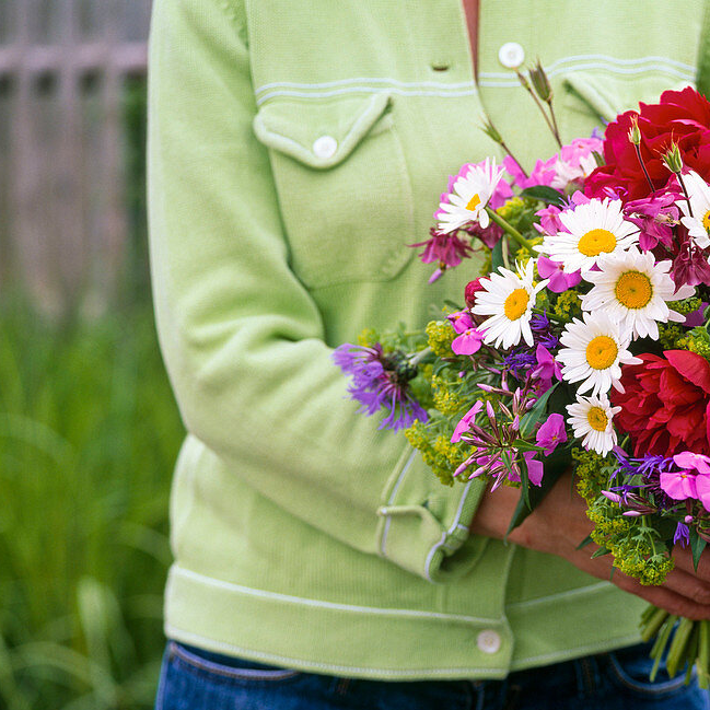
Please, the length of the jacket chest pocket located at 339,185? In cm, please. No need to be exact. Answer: Approx. 13cm.
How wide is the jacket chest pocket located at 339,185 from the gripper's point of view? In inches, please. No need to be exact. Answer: Approx. 4in.
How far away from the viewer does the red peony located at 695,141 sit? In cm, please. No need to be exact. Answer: Approx. 98cm.
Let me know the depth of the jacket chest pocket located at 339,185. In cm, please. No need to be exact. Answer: Approx. 115cm.
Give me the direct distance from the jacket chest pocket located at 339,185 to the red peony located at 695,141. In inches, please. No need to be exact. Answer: Approx. 11in.
